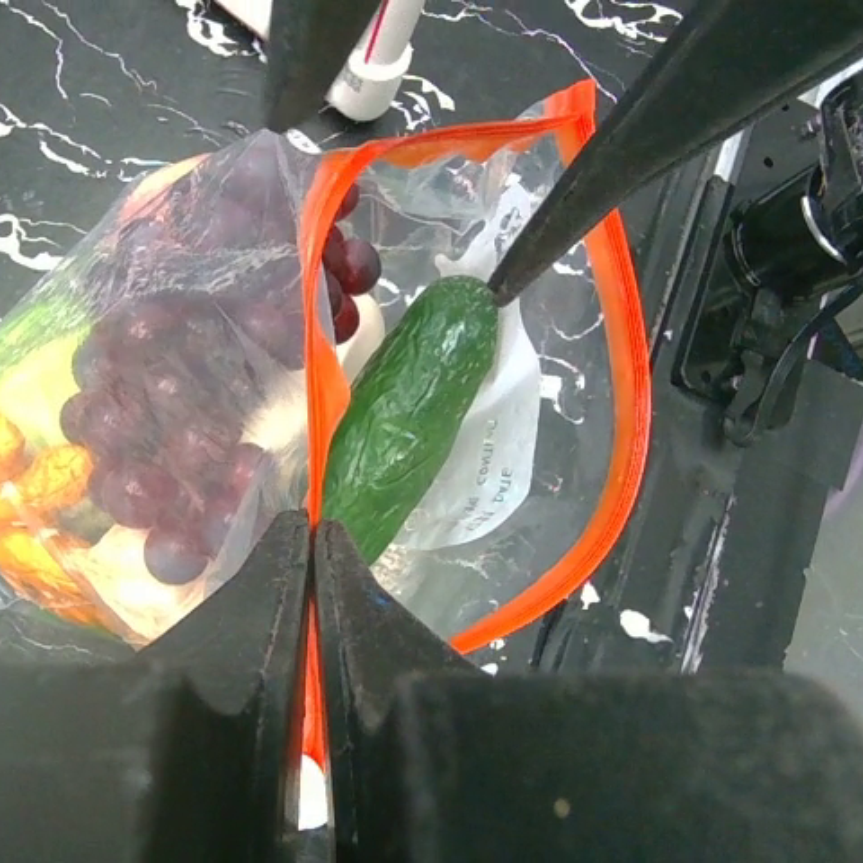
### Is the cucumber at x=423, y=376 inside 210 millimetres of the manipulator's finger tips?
Yes.

